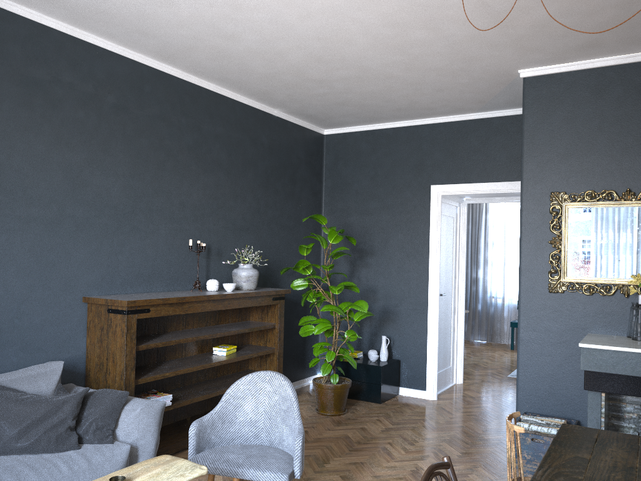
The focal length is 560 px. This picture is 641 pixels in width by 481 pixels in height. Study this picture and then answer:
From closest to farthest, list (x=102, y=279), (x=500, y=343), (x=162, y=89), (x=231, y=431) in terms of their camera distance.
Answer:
(x=231, y=431) → (x=102, y=279) → (x=162, y=89) → (x=500, y=343)

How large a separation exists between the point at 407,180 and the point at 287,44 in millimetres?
2550

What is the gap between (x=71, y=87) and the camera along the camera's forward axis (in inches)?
148

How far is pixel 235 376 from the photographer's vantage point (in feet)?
16.7

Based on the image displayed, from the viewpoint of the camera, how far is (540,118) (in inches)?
170

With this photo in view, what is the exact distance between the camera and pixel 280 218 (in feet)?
19.4

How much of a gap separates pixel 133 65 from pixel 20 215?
1463 mm

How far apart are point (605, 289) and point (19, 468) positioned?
3872 mm

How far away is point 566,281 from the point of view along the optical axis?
417 centimetres

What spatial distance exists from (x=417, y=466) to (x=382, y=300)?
245 cm

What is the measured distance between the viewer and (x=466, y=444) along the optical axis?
4.49 meters

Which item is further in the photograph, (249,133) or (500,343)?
(500,343)

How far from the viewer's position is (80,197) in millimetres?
3844

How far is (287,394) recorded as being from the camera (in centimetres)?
312

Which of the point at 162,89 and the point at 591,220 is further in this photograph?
the point at 162,89

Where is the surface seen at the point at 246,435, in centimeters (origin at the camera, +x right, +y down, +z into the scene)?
(-43, 107, 319)

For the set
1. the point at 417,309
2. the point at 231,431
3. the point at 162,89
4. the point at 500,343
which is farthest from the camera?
the point at 500,343

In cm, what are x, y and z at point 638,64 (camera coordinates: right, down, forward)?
(229, -133, 399)

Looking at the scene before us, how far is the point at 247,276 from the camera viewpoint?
4901mm

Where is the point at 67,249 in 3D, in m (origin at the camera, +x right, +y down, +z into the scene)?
(-1.72, 0.00, 3.77)

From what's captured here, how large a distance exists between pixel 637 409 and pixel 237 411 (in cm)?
281

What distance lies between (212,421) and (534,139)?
3.17 meters

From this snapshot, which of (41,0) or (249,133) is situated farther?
(249,133)
